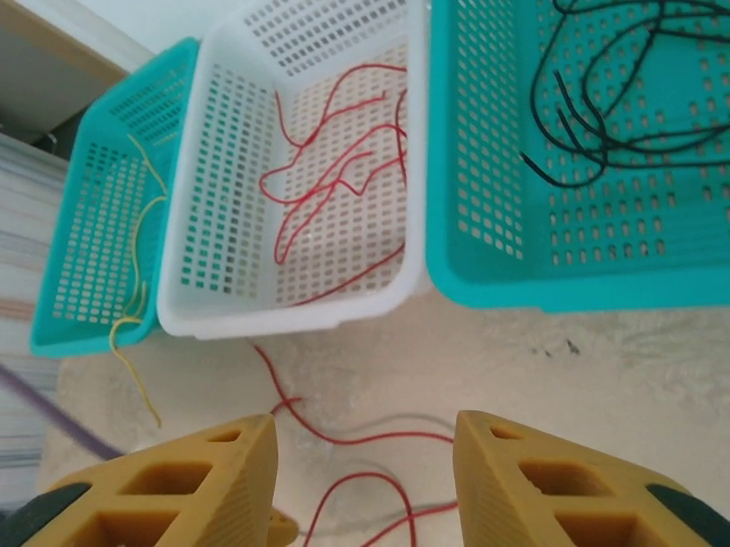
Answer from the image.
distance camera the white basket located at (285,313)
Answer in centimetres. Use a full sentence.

The camera's distance to the white basket located at (285,313) comes out to 30.7 centimeters.

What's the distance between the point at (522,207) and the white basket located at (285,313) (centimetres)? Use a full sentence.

The Euclidean distance from the point at (522,207) to the white basket located at (285,313) measures 18.7 centimeters.

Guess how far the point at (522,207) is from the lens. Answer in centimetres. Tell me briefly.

The point at (522,207) sits 32.8 centimeters from the camera.

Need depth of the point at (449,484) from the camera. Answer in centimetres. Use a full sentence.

The z-distance from the camera to the point at (449,484) is 32.0 centimeters.

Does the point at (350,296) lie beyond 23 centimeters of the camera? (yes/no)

Yes

